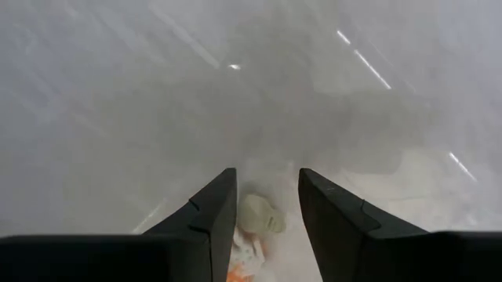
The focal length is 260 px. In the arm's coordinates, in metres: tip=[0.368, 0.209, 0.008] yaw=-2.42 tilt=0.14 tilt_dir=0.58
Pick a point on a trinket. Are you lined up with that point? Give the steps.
Trinket: pixel (261, 215)
Going straight down, the gripper lands at: (274, 172)
Error right in the image: about -0.005 m
Error up in the image: about -0.019 m
Image right, in the arm's axes = (cos(yaw), sin(yaw)) = (cos(-2.42), sin(-2.42)) = (-0.751, -0.661)
Image up, in the arm's axes = (-sin(yaw), cos(yaw)) = (0.661, -0.751)
Move = error right * image right + error up * image up = -0.005 * (-0.751, -0.661) + (-0.019) * (0.661, -0.751) = (-0.009, 0.018) m
Target = tip + move = (0.368, 0.209) + (-0.009, 0.018) = (0.359, 0.227) m
Length of the move = sqrt((-0.009)^2 + 0.018^2) = 0.02012 m
Lined up (within 0.02 m)? 0.02012 >= 0.02, so no
